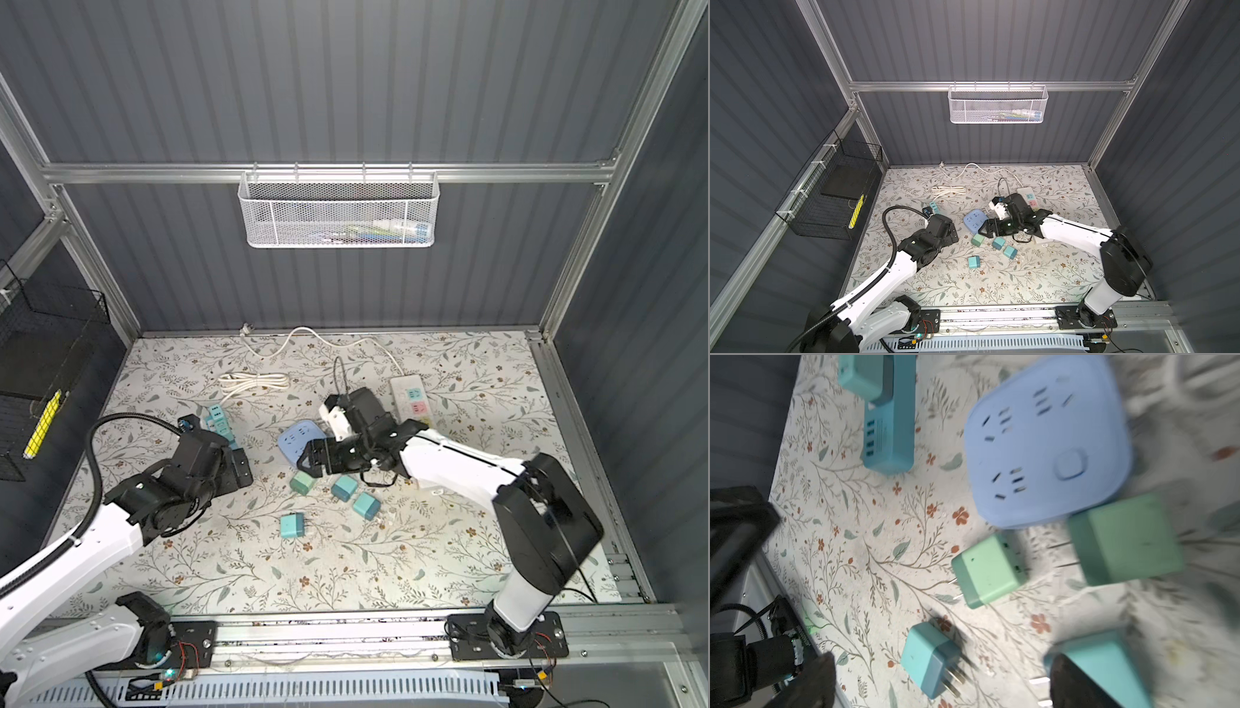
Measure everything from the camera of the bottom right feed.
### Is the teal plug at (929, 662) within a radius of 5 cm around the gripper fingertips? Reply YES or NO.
NO

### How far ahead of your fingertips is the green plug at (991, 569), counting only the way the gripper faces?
83 mm

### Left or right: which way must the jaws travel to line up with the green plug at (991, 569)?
Right

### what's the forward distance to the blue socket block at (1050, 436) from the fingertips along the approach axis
99 mm

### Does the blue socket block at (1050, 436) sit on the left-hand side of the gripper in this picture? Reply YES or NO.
NO

